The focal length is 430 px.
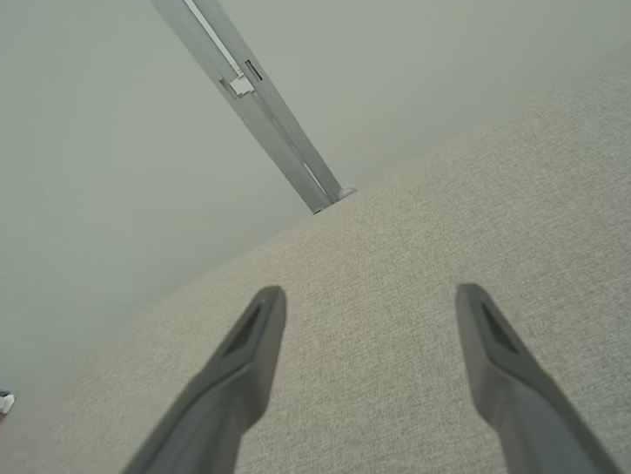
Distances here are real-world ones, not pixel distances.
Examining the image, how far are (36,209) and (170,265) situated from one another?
22.3 centimetres

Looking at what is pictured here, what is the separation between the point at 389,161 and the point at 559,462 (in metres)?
0.642

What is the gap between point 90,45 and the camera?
0.600 metres

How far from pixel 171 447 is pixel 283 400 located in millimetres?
206

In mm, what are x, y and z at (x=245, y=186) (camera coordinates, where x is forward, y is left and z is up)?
(702, 110, 80)

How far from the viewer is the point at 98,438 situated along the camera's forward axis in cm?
36.5

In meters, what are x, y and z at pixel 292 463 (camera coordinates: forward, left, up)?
(0.224, 0.012, -0.122)

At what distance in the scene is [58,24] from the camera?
1.926 ft

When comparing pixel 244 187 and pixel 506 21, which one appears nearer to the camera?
pixel 506 21

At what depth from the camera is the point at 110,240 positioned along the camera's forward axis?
0.762 meters

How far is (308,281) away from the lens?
34.3cm

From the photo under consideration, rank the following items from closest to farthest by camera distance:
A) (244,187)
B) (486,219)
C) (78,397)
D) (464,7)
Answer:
(486,219), (78,397), (464,7), (244,187)

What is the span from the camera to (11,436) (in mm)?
493

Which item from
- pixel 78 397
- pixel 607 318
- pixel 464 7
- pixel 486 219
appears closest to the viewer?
pixel 607 318

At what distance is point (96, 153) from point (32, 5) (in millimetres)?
200

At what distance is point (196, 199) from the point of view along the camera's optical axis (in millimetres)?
718

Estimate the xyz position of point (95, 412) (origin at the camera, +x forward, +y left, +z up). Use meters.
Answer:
(0.400, 0.203, -0.162)

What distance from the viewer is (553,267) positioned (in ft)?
0.717

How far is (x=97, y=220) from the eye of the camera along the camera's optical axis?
0.742 meters

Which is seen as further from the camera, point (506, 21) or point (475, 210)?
point (506, 21)

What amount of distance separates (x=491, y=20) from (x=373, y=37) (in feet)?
0.518

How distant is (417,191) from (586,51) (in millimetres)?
432

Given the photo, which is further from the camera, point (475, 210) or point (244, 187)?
point (244, 187)
